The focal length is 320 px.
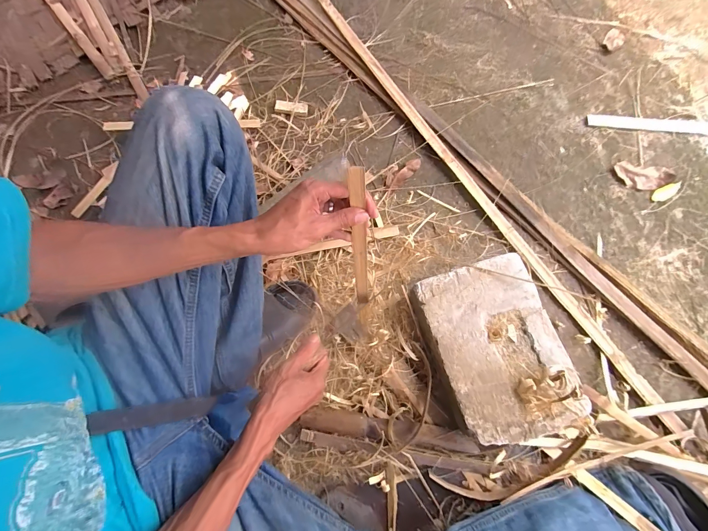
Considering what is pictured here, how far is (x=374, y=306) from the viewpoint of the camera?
2.045 feet

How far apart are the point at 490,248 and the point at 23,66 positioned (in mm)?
1158

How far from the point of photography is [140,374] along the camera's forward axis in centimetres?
38.1

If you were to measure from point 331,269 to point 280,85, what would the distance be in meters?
0.466

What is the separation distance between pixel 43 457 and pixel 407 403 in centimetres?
48.3

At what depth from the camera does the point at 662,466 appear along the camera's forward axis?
53.7 cm

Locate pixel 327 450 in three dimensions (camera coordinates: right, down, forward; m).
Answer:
(-0.047, 0.327, 0.567)

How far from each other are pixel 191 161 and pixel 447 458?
59.7 cm

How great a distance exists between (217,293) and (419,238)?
41.6 cm

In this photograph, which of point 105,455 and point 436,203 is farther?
point 436,203

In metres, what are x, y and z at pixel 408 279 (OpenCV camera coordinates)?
(0.111, 0.029, 0.654)

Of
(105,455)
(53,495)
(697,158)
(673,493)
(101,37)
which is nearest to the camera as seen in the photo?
(53,495)

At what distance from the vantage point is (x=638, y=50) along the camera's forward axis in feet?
2.476

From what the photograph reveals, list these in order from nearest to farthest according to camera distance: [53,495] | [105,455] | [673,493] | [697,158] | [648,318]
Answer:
[53,495]
[105,455]
[673,493]
[648,318]
[697,158]

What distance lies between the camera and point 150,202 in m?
0.358

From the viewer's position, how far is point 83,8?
78.8cm

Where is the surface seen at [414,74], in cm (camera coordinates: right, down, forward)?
(14.5, -46.0, 77.2)

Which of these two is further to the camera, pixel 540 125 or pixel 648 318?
pixel 540 125

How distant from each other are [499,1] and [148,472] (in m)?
1.155

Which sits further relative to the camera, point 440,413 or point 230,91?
point 230,91

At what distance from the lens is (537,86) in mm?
740

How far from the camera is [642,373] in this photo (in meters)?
0.602

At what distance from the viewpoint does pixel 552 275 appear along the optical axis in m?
0.650
